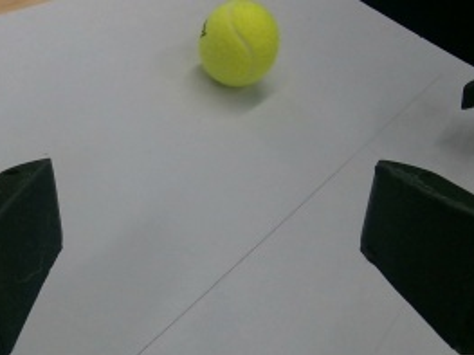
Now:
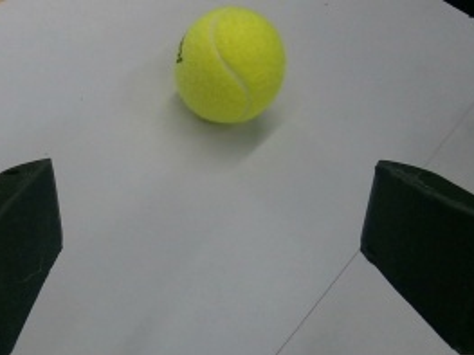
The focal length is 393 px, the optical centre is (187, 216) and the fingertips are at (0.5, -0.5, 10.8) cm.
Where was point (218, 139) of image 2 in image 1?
[229, 99]
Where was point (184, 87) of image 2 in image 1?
[205, 53]
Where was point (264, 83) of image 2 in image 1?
[264, 51]
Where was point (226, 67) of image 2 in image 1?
[238, 37]
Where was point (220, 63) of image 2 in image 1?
[234, 34]
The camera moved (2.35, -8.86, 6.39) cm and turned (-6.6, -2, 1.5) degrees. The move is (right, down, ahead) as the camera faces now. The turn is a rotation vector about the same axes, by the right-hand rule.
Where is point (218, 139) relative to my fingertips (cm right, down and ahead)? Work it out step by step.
Same point in image 1: (229, 99)
Lens distortion: small
Without the rotation = (229, 99) rotated by (6.6, 2, -1.5) degrees = (241, 46)
Disparity in y = 46 − 139 = -93 px
Pixels from centre = 46 − 216 = -170 px
Depth = (focal length × move down − pixels from centre × move ahead) ÷ disparity = (393 × (-8.86) − (-170) × 6.39) ÷ (-93) = (-3481.98 − (-1086.3)) ÷ (-93) = -2395.68 ÷ (-93) = 25.8 cm
Right of the camera = (x − centre x) × depth ÷ focal length = (218 − 187) × 25.8 ÷ 393 = 2.0 cm
Down from the camera = (y − centre y) × depth ÷ focal length = (139 − 216) × 25.8 ÷ 393 = -5.1 cm
Offset = (right, down, depth) − fingertips = (2.0, -5.1, 25.8) − (0.5, -0.5, 10.8) = (1.5, -4.6, 15.0) cm
Between the fingers? no
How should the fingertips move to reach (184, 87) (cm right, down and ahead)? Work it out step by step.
Same point in image 1: (205, 53)
Lens distortion: small
Without the rotation = (205, 53) rotated by (6.6, 2, -1.5) degrees = (215, -4)
Disparity in y = -4 − 87 = -91 px
Pixels from centre = -4 − 216 = -220 px
Depth = (focal length × move down − pixels from centre × move ahead) ÷ disparity = (393 × (-8.86) − (-220) × 6.39) ÷ (-91) = (-3481.98 − (-1405.8)) ÷ (-91) = -2076.18 ÷ (-91) = 22.8 cm
Right of the camera = (x − centre x) × depth ÷ focal length = (184 − 187) × 22.8 ÷ 393 = -0.2 cm
Down from the camera = (y − centre y) × depth ÷ focal length = (87 − 216) × 22.8 ÷ 393 = -7.5 cm
Offset = (right, down, depth) − fingertips = (-0.2, -7.5, 22.8) − (0.5, -0.5, 10.8) = (-0.7, -7.0, 12.0) cm
Between the fingers? no
